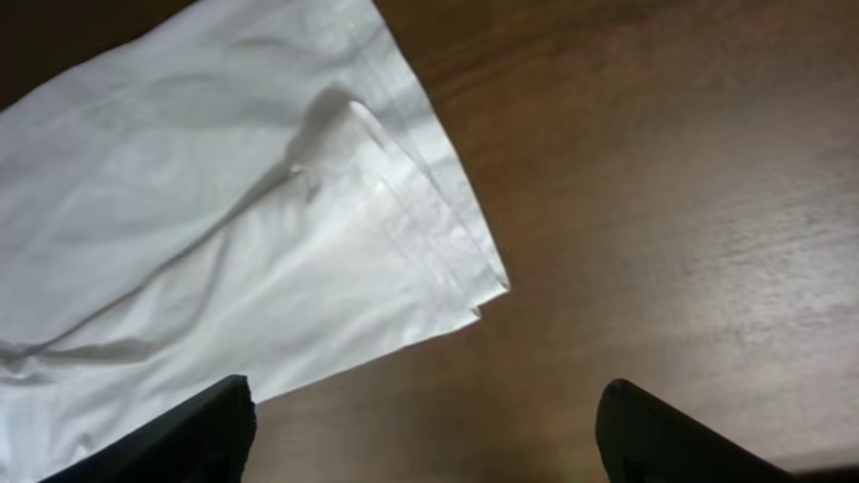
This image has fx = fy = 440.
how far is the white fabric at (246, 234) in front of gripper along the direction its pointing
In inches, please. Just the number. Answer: 8.1
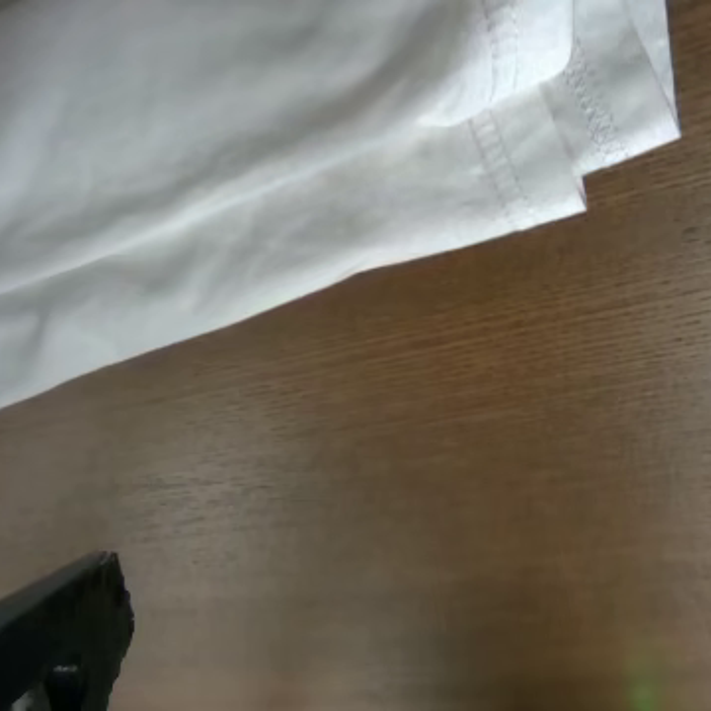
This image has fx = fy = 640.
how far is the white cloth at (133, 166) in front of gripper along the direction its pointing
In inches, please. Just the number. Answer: 5.2
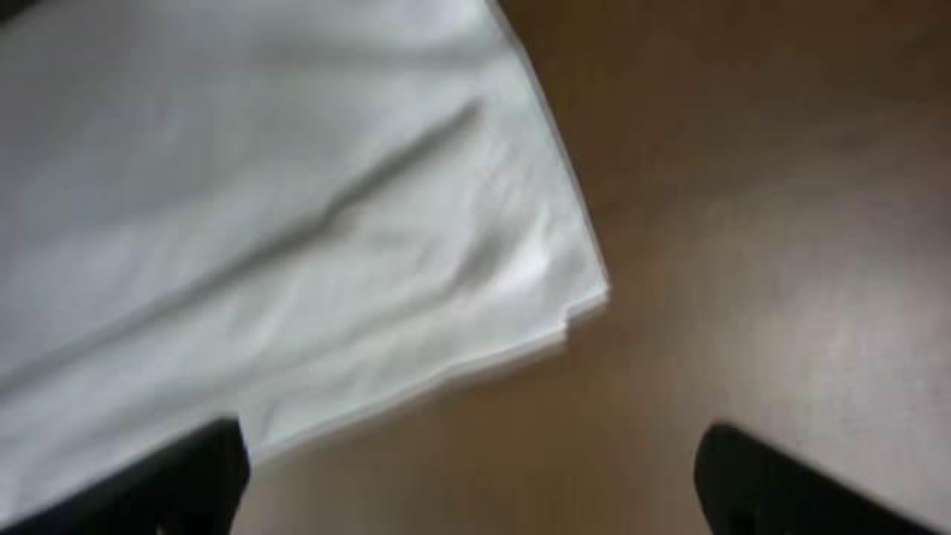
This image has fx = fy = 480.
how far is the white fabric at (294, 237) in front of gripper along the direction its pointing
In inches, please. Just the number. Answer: 6.9
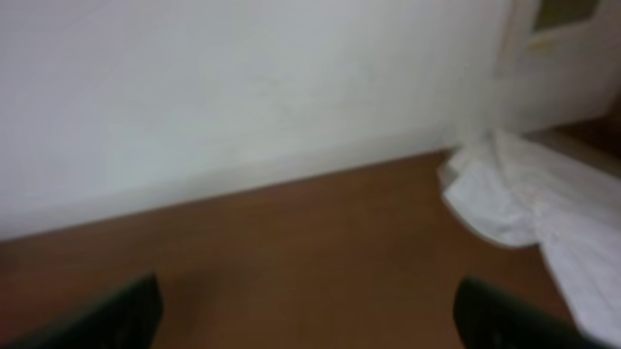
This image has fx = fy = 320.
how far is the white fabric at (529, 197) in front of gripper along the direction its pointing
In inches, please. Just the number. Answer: 11.5
